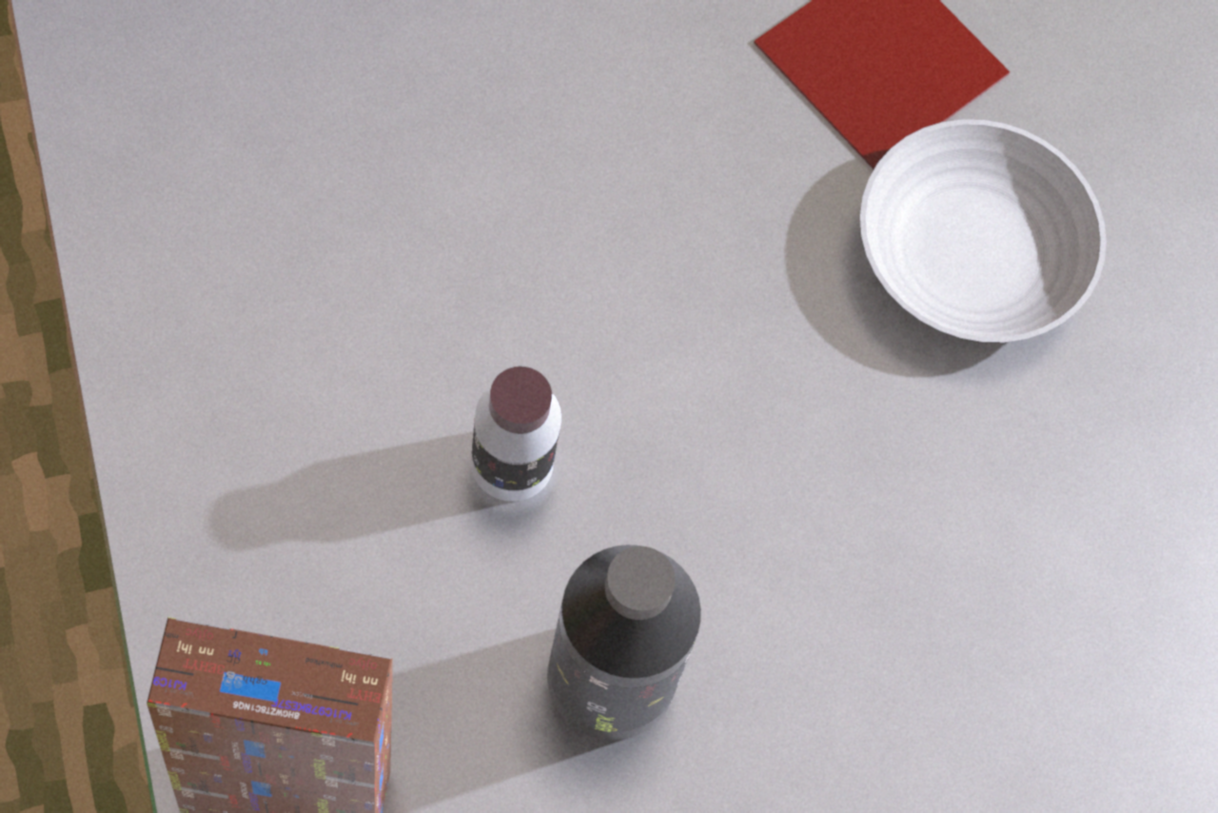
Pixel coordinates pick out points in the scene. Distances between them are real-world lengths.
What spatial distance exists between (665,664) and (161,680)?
23.4 centimetres

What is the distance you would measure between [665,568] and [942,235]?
13.07 inches

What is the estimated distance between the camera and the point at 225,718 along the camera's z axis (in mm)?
1008

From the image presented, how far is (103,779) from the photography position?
187.4 centimetres

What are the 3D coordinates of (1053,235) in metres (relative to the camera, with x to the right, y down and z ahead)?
(0.240, -0.092, 1.332)

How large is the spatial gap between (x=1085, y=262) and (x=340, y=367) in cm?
39.9

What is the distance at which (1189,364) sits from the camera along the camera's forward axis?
1.318 meters

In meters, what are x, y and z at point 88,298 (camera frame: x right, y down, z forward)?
(-0.270, -0.056, 1.277)

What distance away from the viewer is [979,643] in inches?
49.05

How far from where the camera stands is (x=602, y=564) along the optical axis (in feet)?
3.666

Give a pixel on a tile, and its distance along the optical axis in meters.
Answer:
(881, 67), 1.370 meters

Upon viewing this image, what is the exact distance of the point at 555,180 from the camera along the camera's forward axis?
1328 mm

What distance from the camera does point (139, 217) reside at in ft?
4.259

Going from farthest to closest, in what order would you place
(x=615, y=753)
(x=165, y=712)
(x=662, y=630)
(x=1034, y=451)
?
(x=1034, y=451)
(x=615, y=753)
(x=662, y=630)
(x=165, y=712)

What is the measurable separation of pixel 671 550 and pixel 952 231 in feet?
0.793

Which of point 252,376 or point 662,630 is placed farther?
point 252,376

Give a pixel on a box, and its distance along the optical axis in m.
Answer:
[270,723], 1.007 m

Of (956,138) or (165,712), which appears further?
(956,138)

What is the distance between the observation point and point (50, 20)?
1.340 metres
